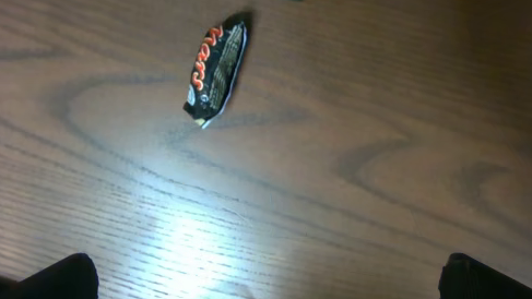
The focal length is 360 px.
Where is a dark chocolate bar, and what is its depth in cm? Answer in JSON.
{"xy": [222, 49], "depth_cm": 24.6}
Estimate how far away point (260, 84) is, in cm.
27.3
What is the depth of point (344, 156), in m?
0.278
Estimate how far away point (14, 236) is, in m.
0.297
